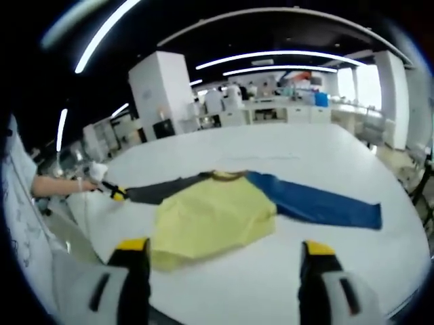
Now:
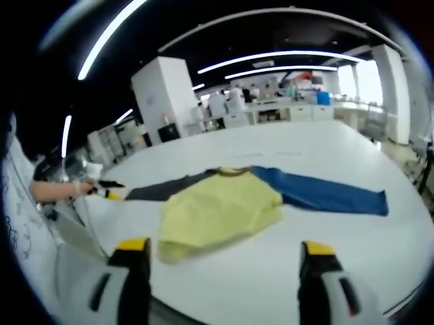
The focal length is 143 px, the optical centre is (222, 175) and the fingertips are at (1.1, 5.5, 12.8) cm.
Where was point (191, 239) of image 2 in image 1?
[183, 249]
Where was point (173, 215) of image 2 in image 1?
[166, 222]
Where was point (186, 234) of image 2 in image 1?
[179, 243]
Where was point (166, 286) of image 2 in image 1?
[160, 293]
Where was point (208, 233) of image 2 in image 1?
[200, 244]
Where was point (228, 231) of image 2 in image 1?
[220, 242]
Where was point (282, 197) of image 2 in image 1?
[277, 207]
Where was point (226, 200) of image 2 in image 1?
[219, 208]
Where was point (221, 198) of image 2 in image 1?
[214, 205]
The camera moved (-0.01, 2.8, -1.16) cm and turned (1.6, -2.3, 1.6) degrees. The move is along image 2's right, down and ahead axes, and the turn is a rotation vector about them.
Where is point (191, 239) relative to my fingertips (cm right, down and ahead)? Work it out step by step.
Match in image 1: (183, 249)
Lens distortion: too large to triangulate
Depth: about 26.4 cm
Right of the camera: about -6.4 cm
Down from the camera: about 12.9 cm
Offset = (right, down, depth) - fingertips = (-6.4, 12.9, 26.4) - (1.1, 5.5, 12.8) = (-7.5, 7.4, 13.6) cm
Between the fingers? no
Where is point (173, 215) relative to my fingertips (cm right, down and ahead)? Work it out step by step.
Match in image 1: (166, 222)
Lens distortion: too large to triangulate
Depth: about 33.5 cm
Right of the camera: about -12.3 cm
Down from the camera: about 10.1 cm
Offset = (right, down, depth) - fingertips = (-12.3, 10.1, 33.5) - (1.1, 5.5, 12.8) = (-13.4, 4.6, 20.7) cm
Between the fingers? no
